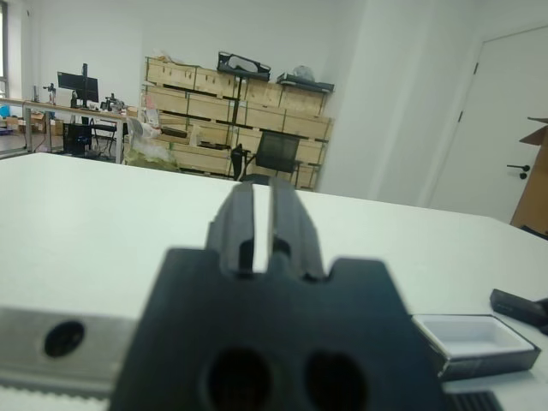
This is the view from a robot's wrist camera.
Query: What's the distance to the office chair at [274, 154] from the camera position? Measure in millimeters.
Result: about 2995 millimeters
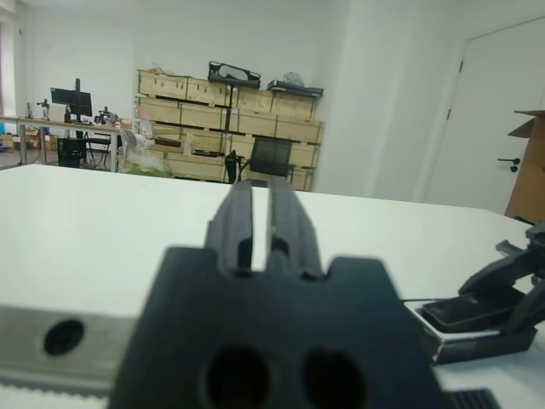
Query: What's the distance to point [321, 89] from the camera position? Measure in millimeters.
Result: about 3197 millimeters
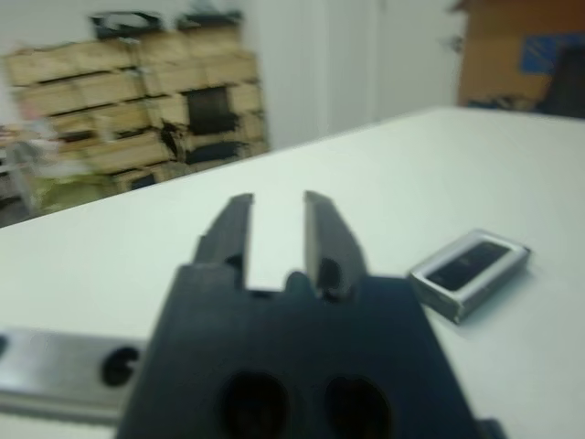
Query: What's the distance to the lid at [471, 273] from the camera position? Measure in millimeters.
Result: about 229 millimeters
